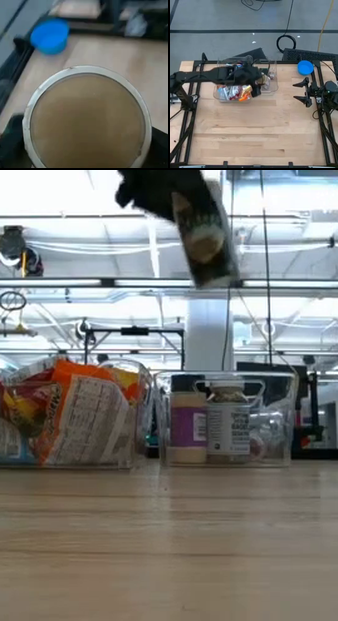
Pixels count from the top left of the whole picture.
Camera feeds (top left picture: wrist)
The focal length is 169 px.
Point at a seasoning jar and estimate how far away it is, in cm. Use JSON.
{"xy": [88, 125], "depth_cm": 7.9}
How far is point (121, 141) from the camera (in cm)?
7.6
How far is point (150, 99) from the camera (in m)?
0.409
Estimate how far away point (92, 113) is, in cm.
8.0
